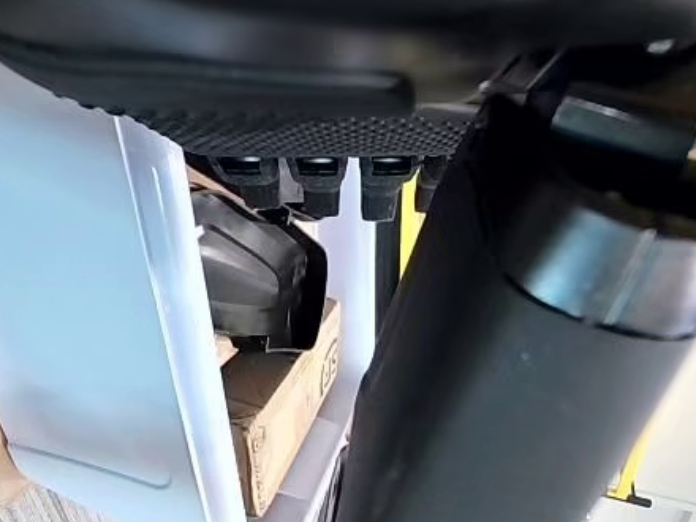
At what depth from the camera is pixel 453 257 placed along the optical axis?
0.070 meters

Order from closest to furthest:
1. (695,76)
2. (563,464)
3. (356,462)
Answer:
(695,76) → (563,464) → (356,462)

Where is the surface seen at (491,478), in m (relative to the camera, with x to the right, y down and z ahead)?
(0.023, 0.036, 0.079)

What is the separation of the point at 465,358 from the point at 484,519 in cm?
3.2

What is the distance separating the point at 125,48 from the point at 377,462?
7.7 cm

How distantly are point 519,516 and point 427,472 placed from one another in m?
0.017

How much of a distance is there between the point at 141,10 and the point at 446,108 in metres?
0.044

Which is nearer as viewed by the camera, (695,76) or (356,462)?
(695,76)

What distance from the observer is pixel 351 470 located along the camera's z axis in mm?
99

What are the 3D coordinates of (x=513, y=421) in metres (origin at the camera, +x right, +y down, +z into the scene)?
(0.025, 0.025, 0.074)

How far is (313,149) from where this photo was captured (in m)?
0.096

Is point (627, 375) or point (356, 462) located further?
point (356, 462)

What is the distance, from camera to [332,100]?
0.062 m

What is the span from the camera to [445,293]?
72 millimetres

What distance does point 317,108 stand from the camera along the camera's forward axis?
6.4cm

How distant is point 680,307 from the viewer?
0.060 meters

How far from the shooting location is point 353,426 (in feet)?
0.329

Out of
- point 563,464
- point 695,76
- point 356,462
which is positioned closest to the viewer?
point 695,76

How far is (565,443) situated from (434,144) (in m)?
0.055

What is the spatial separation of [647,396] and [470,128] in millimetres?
46

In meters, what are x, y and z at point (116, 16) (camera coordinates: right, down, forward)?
(-0.027, -0.028, 0.055)

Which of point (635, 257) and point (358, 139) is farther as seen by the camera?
point (358, 139)

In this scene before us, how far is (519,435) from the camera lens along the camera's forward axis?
74mm
